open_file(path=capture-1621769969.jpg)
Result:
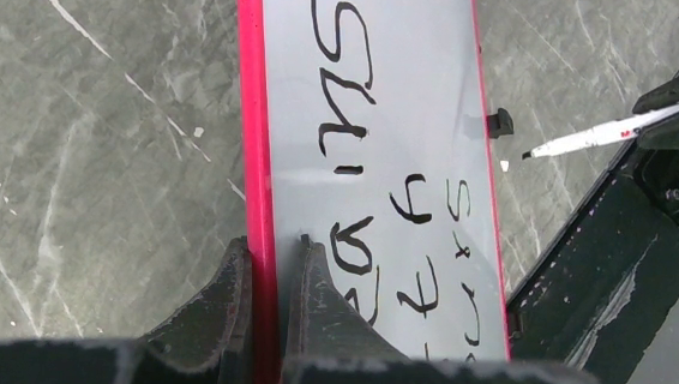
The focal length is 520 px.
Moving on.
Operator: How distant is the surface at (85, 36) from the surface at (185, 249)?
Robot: About 0.154 m
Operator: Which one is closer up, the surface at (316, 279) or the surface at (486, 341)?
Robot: The surface at (316, 279)
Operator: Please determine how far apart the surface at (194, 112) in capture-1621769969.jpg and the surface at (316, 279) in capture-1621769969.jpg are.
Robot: About 0.265 m
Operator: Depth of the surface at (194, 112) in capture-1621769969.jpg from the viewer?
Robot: About 0.346 m
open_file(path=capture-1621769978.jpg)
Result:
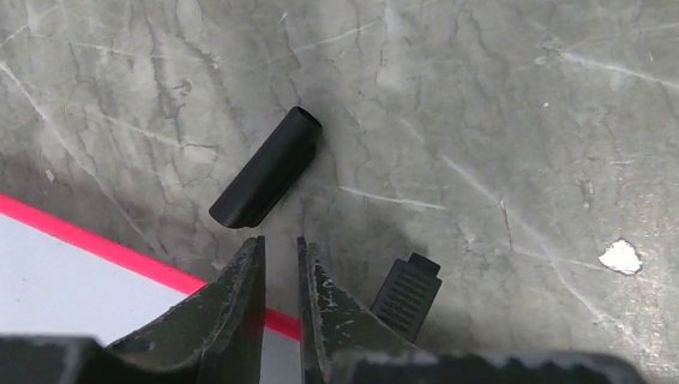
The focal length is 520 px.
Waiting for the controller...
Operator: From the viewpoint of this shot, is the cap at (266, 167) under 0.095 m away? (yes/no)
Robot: No
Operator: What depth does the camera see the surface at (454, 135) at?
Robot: About 0.148 m
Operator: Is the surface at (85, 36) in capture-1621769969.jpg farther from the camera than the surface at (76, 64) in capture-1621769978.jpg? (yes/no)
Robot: Yes
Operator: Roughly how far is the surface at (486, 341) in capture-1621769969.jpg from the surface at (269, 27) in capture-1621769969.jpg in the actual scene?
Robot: About 0.252 m
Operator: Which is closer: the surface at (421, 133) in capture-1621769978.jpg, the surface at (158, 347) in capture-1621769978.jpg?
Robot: The surface at (158, 347) in capture-1621769978.jpg
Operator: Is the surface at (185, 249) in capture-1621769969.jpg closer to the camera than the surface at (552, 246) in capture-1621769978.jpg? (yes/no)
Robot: No
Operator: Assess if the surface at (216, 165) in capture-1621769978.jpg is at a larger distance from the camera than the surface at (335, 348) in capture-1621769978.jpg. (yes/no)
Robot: Yes
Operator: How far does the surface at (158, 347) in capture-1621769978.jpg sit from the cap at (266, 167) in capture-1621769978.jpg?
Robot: About 0.081 m
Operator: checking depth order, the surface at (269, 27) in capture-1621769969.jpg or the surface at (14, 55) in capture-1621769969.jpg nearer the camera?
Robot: The surface at (269, 27) in capture-1621769969.jpg
